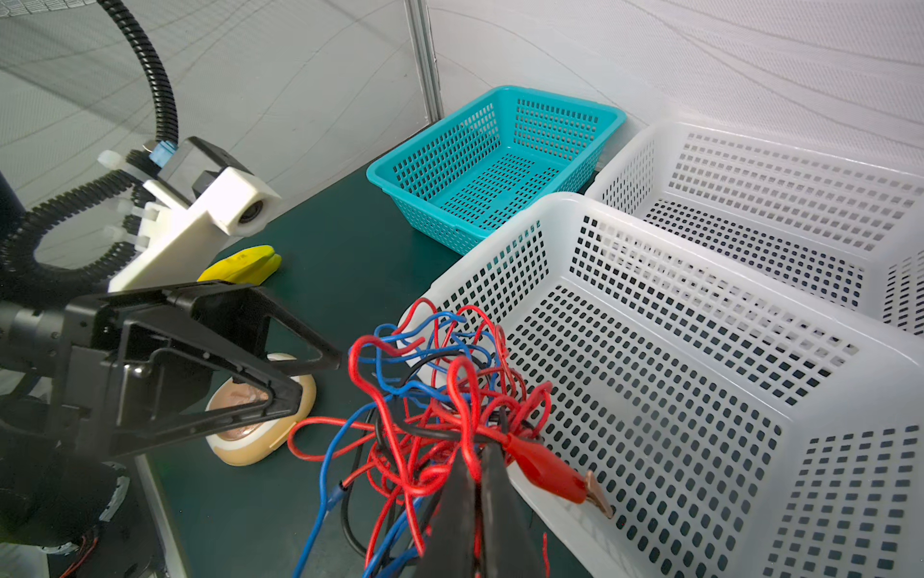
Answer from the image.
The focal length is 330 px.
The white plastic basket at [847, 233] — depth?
41.6 centimetres
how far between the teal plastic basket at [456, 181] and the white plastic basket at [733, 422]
51.0 centimetres
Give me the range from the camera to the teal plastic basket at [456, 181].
61.1 centimetres
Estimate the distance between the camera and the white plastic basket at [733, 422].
30.9 centimetres
